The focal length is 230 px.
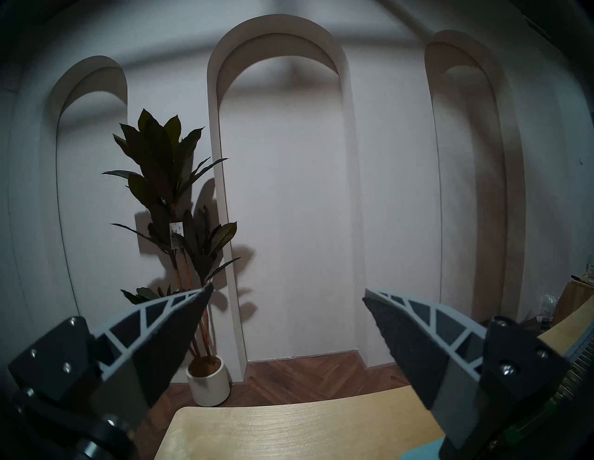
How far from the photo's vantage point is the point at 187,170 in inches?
46.23

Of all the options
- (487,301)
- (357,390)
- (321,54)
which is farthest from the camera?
(487,301)

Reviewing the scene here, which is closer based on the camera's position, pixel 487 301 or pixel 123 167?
pixel 123 167

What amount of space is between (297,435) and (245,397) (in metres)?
1.215

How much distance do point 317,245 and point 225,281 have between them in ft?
2.014

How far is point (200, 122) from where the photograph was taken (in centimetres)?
117.2

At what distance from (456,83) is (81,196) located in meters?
2.798

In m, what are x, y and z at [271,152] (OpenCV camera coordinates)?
(-0.123, -0.475, 1.395)

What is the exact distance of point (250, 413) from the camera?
0.327m

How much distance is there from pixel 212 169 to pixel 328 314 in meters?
1.190

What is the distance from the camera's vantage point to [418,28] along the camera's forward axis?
3.814 ft

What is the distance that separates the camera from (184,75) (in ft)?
3.730

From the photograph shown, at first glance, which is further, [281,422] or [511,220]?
[511,220]

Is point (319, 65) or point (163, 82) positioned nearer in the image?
point (163, 82)

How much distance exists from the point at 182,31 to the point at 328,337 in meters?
2.176

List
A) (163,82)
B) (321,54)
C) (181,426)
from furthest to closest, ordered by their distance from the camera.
(321,54), (163,82), (181,426)

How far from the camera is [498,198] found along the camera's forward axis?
1.484m

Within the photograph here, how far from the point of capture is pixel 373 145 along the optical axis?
1231 mm

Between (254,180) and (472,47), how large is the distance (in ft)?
6.266

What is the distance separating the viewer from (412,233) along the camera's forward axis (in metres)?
1.290

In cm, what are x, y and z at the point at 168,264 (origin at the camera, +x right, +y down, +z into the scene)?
(-70.9, 21.0, 125.1)

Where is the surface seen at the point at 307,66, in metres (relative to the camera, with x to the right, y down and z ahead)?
(0.102, -1.031, 1.342)

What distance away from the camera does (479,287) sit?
1549 mm
